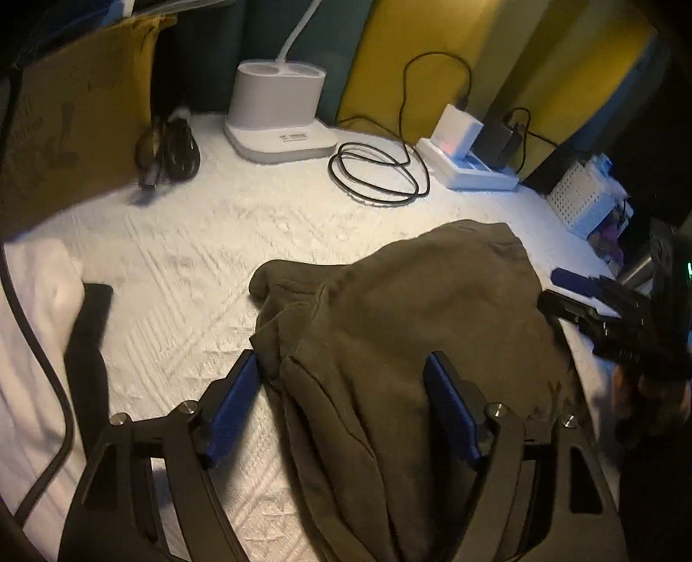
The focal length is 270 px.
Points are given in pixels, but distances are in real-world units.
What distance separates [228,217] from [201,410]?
0.421 feet

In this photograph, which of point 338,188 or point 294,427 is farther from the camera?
point 338,188

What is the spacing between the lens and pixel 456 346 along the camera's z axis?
0.430 feet

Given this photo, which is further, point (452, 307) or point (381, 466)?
point (452, 307)

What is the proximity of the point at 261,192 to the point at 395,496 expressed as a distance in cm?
20.3

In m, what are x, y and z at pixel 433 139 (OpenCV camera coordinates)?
(0.110, -0.180, 0.278)

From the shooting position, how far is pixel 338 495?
7.9 cm

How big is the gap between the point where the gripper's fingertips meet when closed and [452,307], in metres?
0.067

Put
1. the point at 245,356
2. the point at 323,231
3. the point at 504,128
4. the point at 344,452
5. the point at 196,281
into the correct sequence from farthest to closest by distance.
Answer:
1. the point at 504,128
2. the point at 323,231
3. the point at 196,281
4. the point at 245,356
5. the point at 344,452

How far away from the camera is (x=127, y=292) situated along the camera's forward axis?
0.112m

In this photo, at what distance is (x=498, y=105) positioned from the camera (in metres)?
0.265

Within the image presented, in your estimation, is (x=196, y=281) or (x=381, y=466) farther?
(x=196, y=281)

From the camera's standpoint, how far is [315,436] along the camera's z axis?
0.295 feet

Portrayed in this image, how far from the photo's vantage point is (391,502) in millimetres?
81

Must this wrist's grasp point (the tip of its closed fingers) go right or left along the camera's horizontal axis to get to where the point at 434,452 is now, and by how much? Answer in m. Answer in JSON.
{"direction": "right", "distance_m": 0.040}

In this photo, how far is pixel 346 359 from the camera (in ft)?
0.364

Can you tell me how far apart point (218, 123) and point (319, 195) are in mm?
154

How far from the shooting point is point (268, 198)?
0.593ft

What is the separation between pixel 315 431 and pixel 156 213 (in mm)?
166

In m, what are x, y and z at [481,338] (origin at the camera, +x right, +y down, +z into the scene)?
(0.081, 0.031, 0.140)

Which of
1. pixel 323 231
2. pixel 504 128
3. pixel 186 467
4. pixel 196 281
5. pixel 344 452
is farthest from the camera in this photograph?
pixel 504 128

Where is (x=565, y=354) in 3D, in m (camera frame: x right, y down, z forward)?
(0.188, 0.059, 0.162)

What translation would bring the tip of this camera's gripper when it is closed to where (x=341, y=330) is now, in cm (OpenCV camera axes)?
(-0.1, -1.5, -1.1)

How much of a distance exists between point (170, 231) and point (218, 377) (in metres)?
0.098

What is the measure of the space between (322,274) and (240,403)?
0.257ft

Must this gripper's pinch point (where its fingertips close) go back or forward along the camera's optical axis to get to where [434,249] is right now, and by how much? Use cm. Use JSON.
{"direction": "forward", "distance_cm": 2.6}

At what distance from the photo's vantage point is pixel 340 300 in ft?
0.417
